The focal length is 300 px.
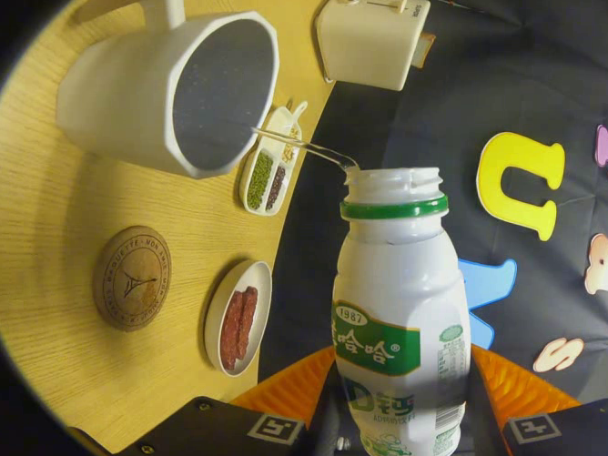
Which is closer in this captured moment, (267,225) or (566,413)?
(566,413)

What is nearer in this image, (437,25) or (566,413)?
(566,413)

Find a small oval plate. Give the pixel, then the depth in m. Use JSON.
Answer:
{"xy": [238, 318], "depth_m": 0.373}

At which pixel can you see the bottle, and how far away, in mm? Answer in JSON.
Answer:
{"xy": [400, 318], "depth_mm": 82}

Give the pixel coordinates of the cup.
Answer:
(169, 96)

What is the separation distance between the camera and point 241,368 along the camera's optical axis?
390mm

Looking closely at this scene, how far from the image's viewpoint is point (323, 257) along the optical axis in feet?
1.91

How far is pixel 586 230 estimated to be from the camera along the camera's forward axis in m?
0.47

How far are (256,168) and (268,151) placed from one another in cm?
3.4

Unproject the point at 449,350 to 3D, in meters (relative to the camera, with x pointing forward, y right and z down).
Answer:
(0.084, 0.046, 0.049)

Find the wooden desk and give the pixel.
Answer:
(57, 201)

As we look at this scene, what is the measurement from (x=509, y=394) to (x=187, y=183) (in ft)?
0.90

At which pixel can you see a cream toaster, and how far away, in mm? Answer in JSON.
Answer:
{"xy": [371, 35], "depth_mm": 325}

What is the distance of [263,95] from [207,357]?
341 mm

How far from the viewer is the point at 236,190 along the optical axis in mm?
348

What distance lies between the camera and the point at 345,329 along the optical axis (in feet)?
0.32

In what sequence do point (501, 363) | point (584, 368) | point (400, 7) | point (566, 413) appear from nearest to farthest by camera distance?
point (566, 413) → point (501, 363) → point (400, 7) → point (584, 368)

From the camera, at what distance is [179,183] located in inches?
9.43

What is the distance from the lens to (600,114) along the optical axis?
462mm

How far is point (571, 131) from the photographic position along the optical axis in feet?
1.61

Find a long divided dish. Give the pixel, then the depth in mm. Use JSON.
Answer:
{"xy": [269, 165], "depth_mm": 380}

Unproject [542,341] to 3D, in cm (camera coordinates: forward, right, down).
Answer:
(48.2, 52.7, 32.0)

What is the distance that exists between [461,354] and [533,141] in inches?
27.25
